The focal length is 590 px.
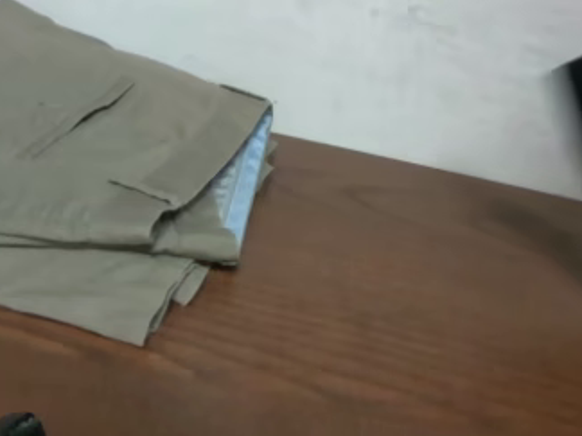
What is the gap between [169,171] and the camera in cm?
42.1

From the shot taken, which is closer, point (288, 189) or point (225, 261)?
point (225, 261)

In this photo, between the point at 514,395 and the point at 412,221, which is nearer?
the point at 514,395

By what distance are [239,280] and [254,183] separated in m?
0.10

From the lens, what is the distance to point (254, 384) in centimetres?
31.9

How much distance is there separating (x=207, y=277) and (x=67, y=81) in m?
0.21

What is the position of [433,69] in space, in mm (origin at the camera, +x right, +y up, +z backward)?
(139, 145, -563)

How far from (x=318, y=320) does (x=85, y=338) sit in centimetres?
13.9

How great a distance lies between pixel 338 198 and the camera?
517mm

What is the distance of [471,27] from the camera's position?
21.28 inches

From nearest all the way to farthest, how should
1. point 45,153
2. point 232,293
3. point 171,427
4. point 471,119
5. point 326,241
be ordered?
1. point 171,427
2. point 232,293
3. point 45,153
4. point 326,241
5. point 471,119

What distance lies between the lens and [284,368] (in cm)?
33.3

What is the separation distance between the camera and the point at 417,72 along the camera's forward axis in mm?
567

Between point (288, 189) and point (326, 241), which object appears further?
point (288, 189)

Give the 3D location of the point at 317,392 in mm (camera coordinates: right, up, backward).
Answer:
(15, -97, -323)

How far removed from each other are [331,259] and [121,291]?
158mm

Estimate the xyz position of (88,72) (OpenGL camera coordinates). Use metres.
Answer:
(-0.165, 0.119, -0.491)

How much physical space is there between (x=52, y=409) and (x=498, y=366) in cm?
26.2

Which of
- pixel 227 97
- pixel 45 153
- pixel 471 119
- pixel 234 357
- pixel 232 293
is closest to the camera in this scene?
pixel 234 357

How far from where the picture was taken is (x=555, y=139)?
58.8 cm

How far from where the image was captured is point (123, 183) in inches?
15.59

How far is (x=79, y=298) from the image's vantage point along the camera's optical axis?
34.0 centimetres

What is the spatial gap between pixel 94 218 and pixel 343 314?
16.9 centimetres
